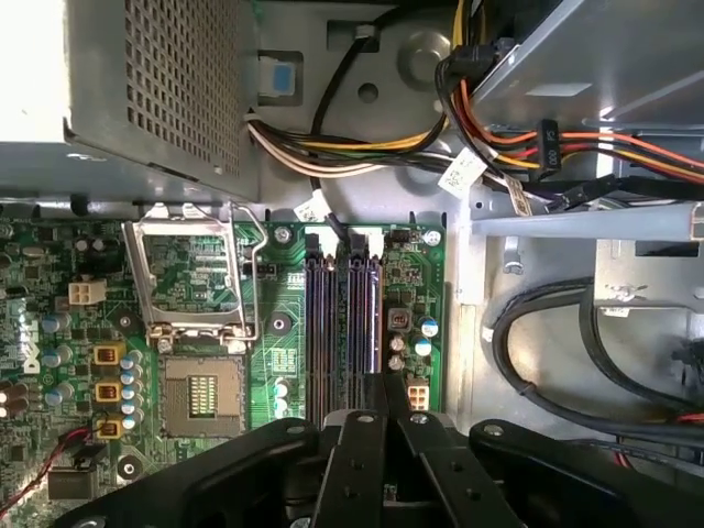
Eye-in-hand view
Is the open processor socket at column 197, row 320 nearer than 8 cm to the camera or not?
Nope
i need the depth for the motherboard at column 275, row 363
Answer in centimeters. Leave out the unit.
21
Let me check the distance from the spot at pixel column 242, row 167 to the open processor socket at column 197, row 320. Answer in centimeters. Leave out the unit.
8
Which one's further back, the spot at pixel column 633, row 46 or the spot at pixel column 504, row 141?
spot at pixel column 504, row 141
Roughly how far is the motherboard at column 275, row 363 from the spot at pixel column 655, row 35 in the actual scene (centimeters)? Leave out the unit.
19
